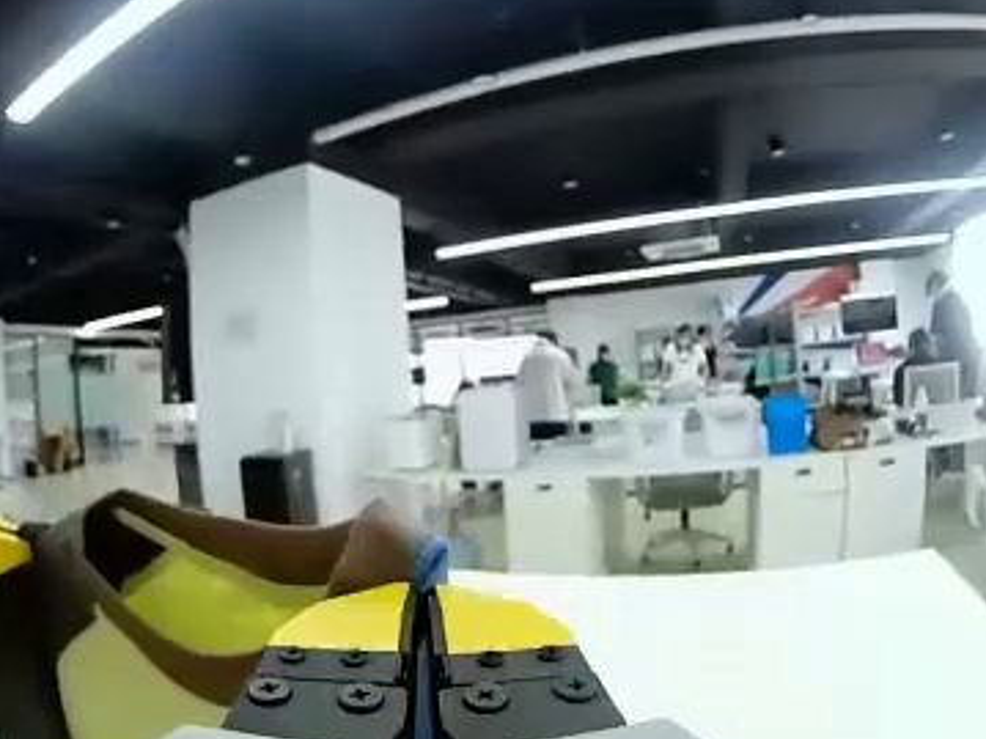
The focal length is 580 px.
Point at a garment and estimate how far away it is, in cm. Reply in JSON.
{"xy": [550, 380], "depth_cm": 444.2}
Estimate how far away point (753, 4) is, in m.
2.278
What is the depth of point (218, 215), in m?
3.567
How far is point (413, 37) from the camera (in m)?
2.633
